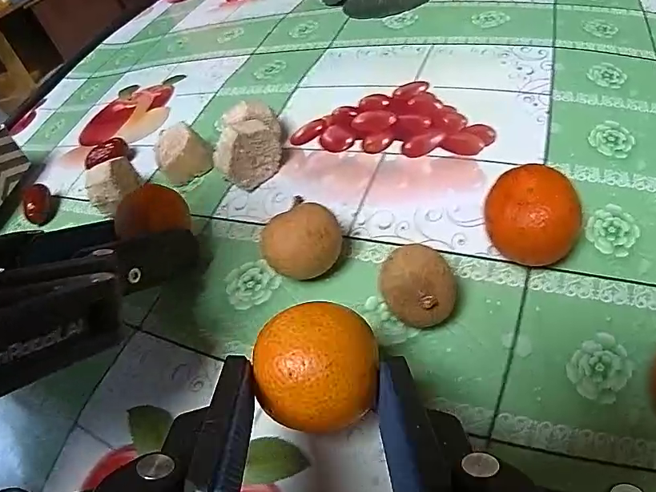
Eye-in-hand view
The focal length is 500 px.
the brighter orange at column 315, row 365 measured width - 3 cm
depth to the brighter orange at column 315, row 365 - 11 cm
